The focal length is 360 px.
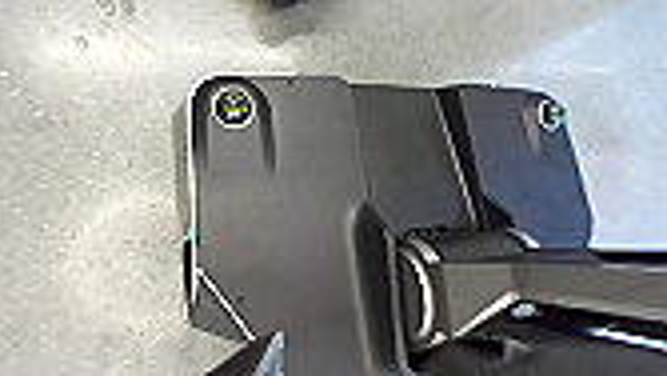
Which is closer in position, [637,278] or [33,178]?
[637,278]

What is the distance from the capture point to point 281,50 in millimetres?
815

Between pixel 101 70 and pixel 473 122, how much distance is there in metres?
0.69

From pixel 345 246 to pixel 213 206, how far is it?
170 millimetres

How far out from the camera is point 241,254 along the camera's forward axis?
0.43m

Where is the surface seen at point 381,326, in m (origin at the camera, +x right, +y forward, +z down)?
(0.058, 0.437, 0.166)

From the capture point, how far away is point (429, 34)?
0.97 metres

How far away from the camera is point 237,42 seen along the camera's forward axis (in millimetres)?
783

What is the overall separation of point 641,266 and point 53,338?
831 millimetres

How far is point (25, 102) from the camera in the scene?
0.65 meters

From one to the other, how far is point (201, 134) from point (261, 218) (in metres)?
0.13

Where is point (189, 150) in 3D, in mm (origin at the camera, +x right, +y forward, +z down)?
(-176, 441, -46)

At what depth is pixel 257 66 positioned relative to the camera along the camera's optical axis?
0.79m

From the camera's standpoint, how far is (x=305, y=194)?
0.47 meters

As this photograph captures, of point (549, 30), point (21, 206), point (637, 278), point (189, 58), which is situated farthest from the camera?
point (549, 30)

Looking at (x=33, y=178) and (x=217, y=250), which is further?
(x=33, y=178)

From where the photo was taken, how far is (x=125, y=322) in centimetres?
67.0

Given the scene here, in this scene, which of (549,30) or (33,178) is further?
(549,30)

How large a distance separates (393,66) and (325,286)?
0.66 metres

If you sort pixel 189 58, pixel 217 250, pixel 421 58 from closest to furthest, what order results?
pixel 217 250
pixel 189 58
pixel 421 58

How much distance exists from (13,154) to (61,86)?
0.15m

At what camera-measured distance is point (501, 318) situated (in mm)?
332

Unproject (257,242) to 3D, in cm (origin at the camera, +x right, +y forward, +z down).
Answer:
(-9.2, 43.7, 6.5)
